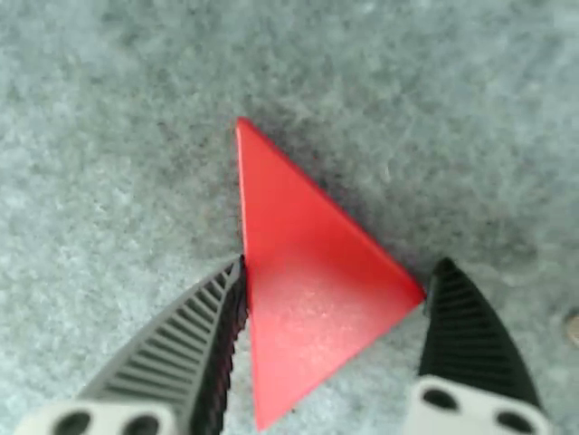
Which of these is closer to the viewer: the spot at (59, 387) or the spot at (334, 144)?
spot at (334, 144)
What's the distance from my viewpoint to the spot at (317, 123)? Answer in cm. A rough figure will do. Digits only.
10
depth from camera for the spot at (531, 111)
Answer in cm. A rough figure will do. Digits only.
10
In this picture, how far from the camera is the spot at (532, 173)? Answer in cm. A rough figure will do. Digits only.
10
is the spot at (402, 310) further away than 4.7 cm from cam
Yes
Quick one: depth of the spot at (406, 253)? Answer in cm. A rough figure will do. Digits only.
11
